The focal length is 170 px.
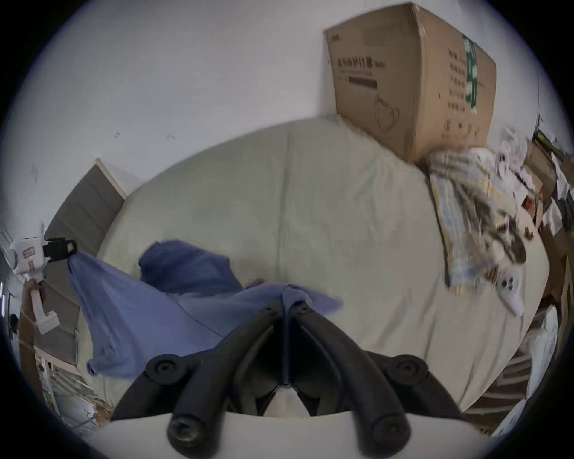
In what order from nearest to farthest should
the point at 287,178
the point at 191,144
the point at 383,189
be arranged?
the point at 383,189, the point at 287,178, the point at 191,144

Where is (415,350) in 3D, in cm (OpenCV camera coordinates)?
(19.0, 17.9, 16.0)

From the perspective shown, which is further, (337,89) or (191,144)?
(191,144)

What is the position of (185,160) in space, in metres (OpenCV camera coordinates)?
(-0.573, -0.388, 0.797)

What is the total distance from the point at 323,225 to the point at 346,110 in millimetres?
705

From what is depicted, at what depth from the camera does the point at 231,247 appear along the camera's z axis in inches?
13.57

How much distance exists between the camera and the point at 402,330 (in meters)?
0.187

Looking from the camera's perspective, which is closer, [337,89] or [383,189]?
[383,189]

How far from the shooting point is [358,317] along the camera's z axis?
21.8 centimetres

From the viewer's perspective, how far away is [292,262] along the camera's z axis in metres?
0.296

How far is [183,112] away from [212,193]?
58.9cm

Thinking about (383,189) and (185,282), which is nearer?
(185,282)

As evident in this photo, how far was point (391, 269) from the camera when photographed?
0.816 ft

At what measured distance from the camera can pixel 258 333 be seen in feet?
0.227

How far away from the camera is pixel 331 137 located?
0.568 metres

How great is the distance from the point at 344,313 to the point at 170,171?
1008 mm

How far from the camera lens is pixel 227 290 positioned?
284 mm

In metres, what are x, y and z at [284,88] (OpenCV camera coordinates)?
(-0.014, -0.706, 0.653)

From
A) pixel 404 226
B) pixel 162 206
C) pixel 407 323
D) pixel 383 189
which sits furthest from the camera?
pixel 162 206

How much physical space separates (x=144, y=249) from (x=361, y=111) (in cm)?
94.9

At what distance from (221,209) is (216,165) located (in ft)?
0.994

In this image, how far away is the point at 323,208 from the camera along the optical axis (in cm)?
35.8

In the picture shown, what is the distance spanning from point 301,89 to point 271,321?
0.964 meters
